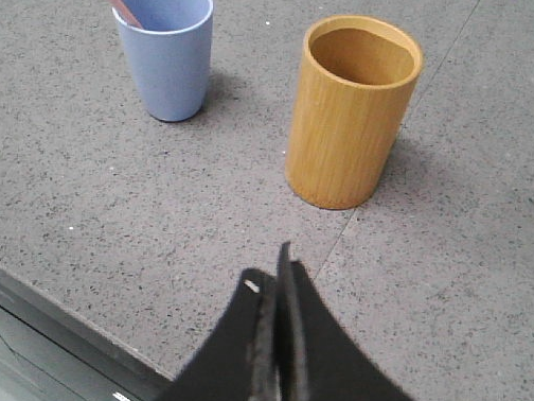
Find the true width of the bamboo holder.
0.076m.
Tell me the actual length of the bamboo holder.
0.148m.
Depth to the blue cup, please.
0.404m.
